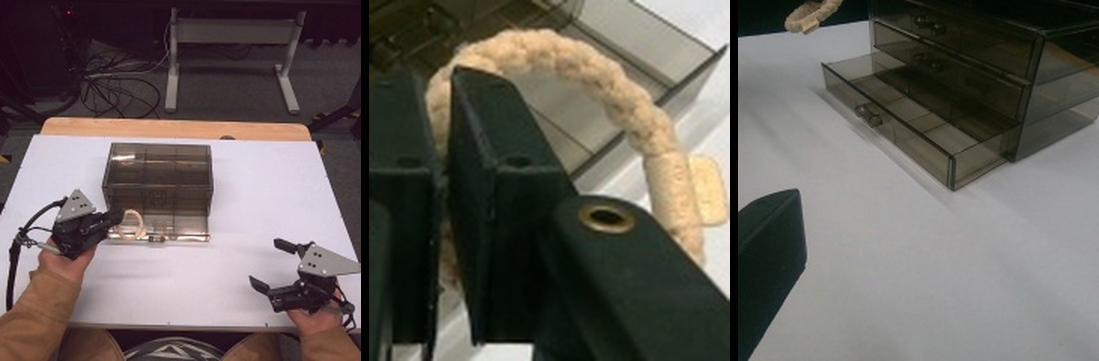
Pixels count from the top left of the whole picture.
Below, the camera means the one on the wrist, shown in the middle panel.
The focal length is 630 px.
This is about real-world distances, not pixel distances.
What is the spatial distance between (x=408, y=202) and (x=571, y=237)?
20 mm

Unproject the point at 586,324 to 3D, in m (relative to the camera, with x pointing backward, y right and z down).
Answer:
(-0.069, 0.003, 0.015)

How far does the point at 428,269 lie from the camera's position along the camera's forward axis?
0.082m

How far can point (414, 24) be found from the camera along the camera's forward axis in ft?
0.673

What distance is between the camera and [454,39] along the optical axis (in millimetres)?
228

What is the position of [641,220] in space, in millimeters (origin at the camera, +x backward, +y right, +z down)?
(-78, 10, 4)

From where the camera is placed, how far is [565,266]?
74 mm

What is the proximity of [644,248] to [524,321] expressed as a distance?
0.90 inches

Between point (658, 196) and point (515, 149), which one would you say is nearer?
point (515, 149)

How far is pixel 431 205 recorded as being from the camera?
79mm

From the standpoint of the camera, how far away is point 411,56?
0.208 meters

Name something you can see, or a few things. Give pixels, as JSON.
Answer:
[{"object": "cream braided rope ring", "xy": [591, 82]}]

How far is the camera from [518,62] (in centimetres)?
11.3

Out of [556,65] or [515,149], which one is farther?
[556,65]

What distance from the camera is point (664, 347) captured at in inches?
2.36
